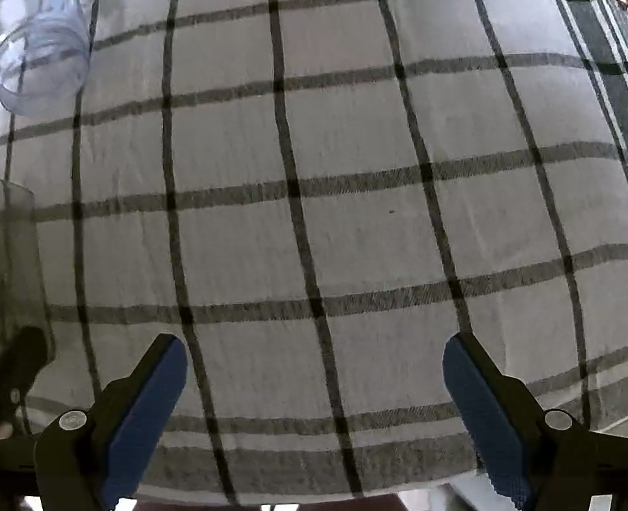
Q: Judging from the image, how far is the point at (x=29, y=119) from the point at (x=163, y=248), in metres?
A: 0.133 metres.
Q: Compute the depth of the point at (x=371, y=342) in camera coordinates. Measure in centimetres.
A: 16.7 centimetres.
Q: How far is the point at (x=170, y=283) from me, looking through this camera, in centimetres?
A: 17.5 centimetres.
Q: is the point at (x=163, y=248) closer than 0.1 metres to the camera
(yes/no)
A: No.
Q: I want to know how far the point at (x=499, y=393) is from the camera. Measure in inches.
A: 3.2 inches.
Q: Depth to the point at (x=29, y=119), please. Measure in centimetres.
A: 19.1 centimetres.
